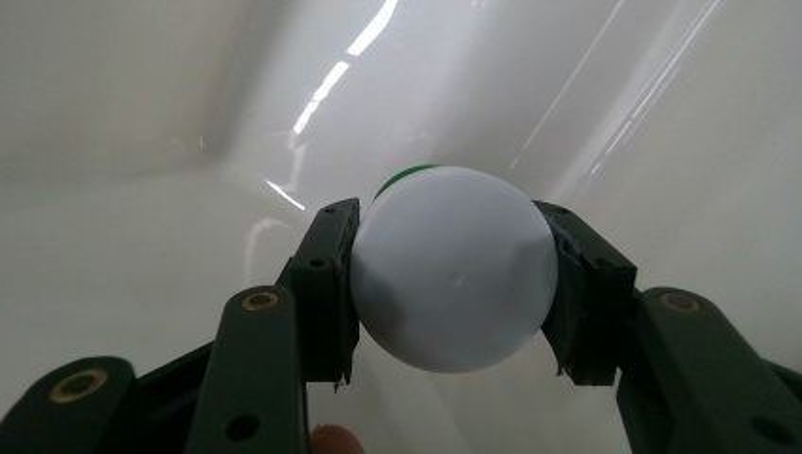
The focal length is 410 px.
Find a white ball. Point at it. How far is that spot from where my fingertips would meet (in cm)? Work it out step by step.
Where the fingertips would meet: pixel (438, 250), depth ~ 11.2 cm
White ball: pixel (453, 271), depth ~ 8.7 cm
Ahead = object depth - fingertip depth = 8.7 - 11.2 = -2.5 cm
Right of the fingertips ~ 0.1 cm
Down from the fingertips ~ 0.3 cm
Distance = sqrt(ahead**2 + right**2 + down**2) = sqrt((-2.5)**2 + 0.1**2 + 0.3**2) = 2.5 cm
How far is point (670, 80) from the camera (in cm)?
15.6
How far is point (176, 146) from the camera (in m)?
0.168
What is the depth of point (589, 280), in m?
0.076
